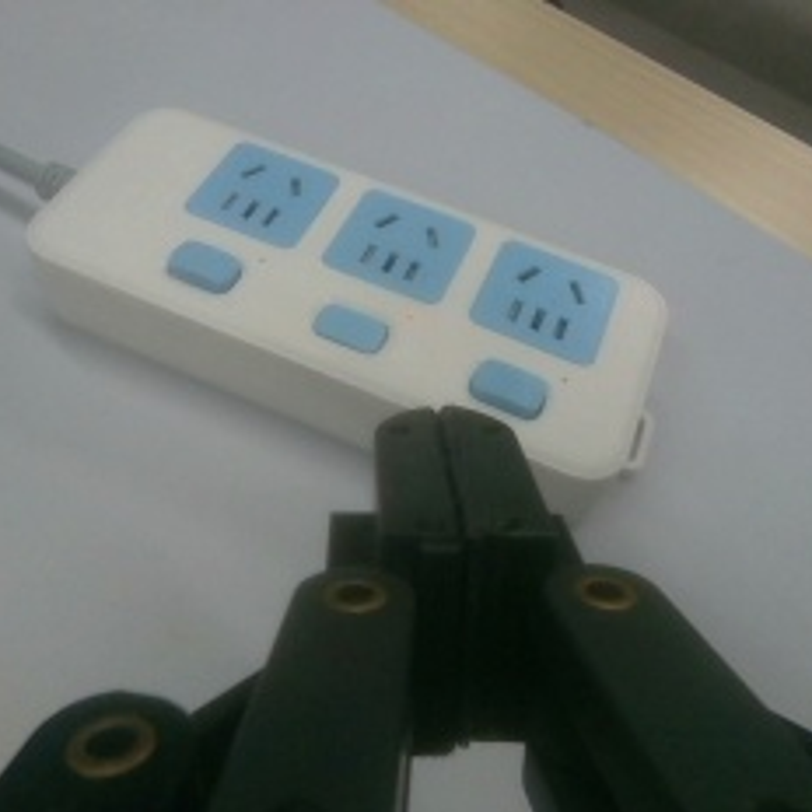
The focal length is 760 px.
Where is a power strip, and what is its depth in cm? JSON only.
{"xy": [348, 292], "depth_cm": 19.9}
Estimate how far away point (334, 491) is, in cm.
20.0
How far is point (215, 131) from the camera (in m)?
0.228
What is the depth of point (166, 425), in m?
0.206
